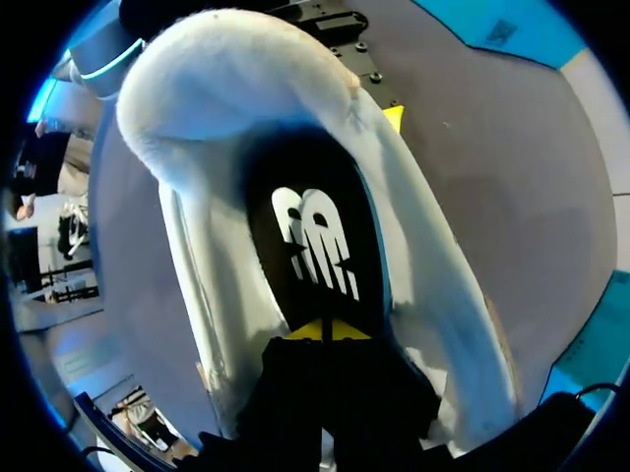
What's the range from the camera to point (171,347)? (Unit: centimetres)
About 15.7 cm.

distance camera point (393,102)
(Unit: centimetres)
About 7.4 cm.

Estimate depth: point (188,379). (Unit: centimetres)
About 15.8 cm.

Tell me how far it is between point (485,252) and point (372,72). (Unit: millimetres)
About 137 mm.

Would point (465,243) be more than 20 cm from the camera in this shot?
No.

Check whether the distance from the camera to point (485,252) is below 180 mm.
Yes.

